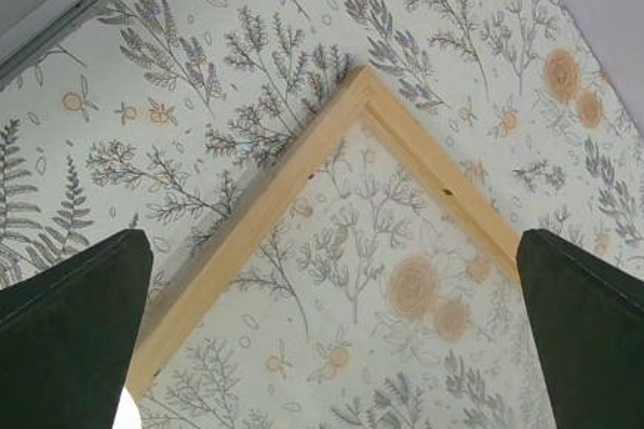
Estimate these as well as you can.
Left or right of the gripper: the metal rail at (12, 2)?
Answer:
left
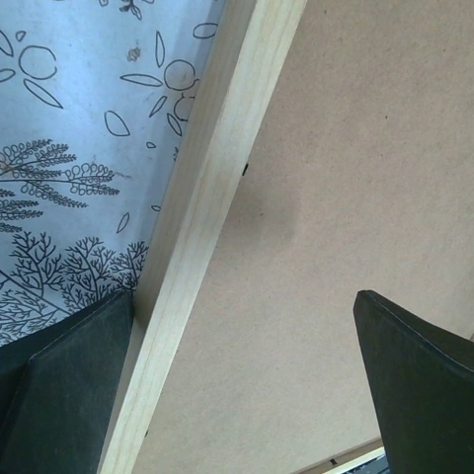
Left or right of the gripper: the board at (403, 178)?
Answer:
right
